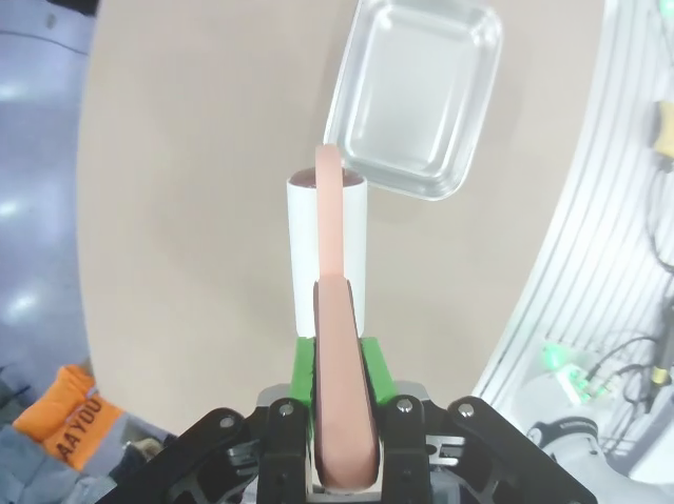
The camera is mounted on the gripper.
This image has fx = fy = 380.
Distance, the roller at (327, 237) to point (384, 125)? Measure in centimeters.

23 centimeters.

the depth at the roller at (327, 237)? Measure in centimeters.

17 centimeters.

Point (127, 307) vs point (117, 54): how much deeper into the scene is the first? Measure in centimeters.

13 centimeters.

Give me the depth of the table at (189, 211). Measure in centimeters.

44 centimeters.

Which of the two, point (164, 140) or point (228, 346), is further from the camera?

Point (228, 346).

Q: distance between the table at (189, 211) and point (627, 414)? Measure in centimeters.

86 centimeters.

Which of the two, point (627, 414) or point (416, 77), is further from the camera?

Point (627, 414).

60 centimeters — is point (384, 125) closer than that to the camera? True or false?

True.

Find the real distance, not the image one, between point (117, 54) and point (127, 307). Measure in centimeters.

36 centimeters.

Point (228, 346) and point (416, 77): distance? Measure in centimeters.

41 centimeters.

